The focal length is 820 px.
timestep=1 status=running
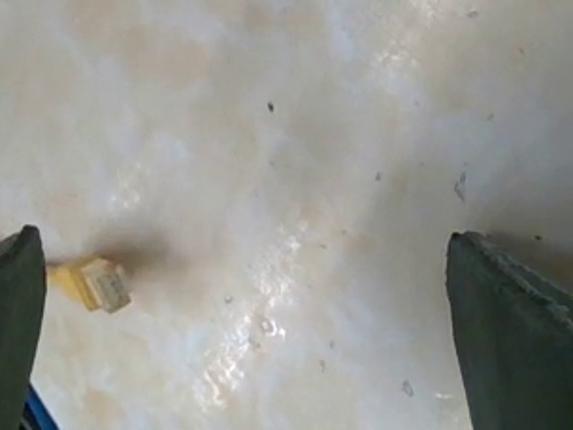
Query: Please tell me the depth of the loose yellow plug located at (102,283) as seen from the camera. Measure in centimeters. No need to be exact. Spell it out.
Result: Twenty-three centimetres
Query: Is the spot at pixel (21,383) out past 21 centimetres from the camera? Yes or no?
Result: No
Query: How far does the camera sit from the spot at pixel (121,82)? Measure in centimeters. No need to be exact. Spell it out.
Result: Twenty-one centimetres
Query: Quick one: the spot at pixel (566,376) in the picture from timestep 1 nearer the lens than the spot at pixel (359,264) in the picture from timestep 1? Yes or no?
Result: Yes
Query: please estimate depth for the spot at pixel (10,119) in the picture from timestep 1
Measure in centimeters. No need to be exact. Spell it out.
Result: Twenty-six centimetres
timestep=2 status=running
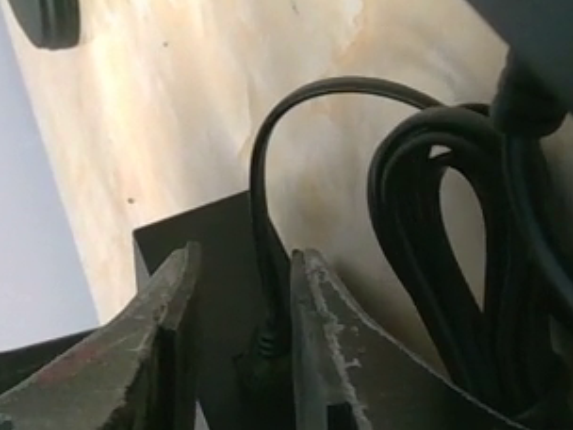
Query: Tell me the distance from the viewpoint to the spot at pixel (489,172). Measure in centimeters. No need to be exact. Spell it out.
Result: Nine centimetres
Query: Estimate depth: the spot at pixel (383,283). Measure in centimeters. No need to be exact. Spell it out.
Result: Thirteen centimetres
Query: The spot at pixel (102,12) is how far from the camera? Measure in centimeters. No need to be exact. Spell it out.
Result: Twenty-seven centimetres
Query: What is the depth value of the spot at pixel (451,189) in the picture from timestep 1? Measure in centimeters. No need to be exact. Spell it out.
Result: Fifteen centimetres
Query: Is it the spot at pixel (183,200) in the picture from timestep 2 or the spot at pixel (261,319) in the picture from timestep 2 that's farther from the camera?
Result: The spot at pixel (183,200) in the picture from timestep 2
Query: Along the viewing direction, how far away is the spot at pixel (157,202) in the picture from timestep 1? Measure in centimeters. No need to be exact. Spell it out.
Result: Twenty-two centimetres
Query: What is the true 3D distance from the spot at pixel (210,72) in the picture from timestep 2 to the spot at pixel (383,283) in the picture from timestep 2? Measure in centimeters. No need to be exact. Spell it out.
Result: Seven centimetres
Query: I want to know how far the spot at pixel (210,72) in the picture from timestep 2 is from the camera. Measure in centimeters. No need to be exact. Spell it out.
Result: Eighteen centimetres
